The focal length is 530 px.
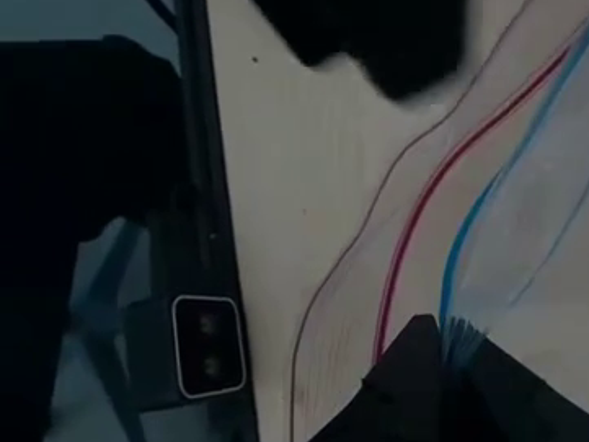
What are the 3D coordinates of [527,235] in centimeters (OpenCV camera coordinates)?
(10.0, 0.6, 21.6)

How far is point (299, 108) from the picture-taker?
277mm

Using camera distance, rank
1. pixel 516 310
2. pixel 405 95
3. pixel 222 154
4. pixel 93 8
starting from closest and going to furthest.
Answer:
pixel 405 95 → pixel 516 310 → pixel 222 154 → pixel 93 8

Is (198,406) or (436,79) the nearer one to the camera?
(436,79)

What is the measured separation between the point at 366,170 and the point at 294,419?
123mm

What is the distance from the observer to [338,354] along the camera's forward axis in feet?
0.80

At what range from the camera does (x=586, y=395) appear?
0.638 feet

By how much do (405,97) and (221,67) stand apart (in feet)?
0.83

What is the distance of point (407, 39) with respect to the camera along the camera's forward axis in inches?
2.35

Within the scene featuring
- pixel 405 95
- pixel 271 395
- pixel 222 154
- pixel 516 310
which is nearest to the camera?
pixel 405 95

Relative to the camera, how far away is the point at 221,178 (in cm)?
29.0

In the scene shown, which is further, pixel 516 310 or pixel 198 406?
pixel 198 406

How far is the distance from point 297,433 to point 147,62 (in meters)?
0.22

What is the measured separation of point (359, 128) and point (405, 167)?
3.1cm

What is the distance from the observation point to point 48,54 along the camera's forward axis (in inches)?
14.30

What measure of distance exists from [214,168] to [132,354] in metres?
0.11

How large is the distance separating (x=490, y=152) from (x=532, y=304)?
0.229ft

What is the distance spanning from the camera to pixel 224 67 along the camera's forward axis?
0.30 meters

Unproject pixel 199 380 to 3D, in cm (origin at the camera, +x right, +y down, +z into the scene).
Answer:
(-3.8, 6.6, 22.6)

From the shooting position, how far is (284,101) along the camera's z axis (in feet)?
0.92

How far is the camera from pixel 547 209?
214mm

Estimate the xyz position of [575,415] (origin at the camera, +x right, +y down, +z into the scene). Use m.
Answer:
(0.033, 0.023, 0.058)

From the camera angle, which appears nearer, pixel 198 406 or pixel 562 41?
pixel 562 41
